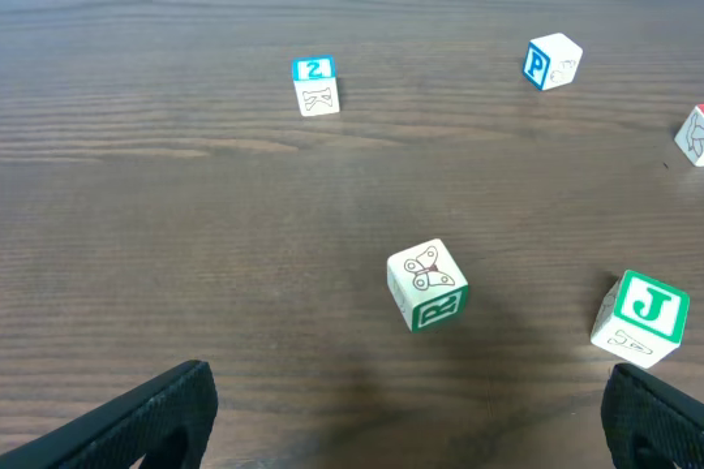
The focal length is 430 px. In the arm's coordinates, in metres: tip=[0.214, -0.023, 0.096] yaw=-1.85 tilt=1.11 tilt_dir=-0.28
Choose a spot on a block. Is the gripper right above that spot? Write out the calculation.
Block: pixel (426, 282)
Going straight down, the gripper lands at: (400, 467)
Error right in the picture ≈ 0.011 m
Error up in the picture ≈ 0.073 m
Picture right, in the arm's axes = (cos(yaw), sin(yaw)) = (cos(-1.85), sin(-1.85)) = (-0.276, -0.961)
Picture up, in the arm's axes = (-sin(yaw), cos(yaw)) = (0.961, -0.276)
Move = error right · picture right + error up · picture up = 0.011 · (-0.276, -0.961) + 0.073 · (0.961, -0.276) = (0.067, -0.031) m
Target = tip + move = (0.214, -0.023) + (0.067, -0.031) = (0.281, -0.054) m
Distance to move = √(0.067² + (-0.031)²) = 0.074 m
Lined up (within 0.02 m)? 0.074 ≥ 0.02, so no
